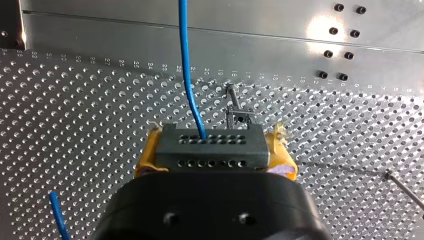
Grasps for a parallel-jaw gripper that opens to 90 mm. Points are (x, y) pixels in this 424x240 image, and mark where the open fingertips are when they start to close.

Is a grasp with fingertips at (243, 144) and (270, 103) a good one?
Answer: No

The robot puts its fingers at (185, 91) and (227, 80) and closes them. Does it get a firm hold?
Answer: No

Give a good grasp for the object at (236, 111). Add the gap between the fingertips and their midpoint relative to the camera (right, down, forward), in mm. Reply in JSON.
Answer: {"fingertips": [[217, 117], [258, 105]], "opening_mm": 56, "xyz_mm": [36, -16, 394]}

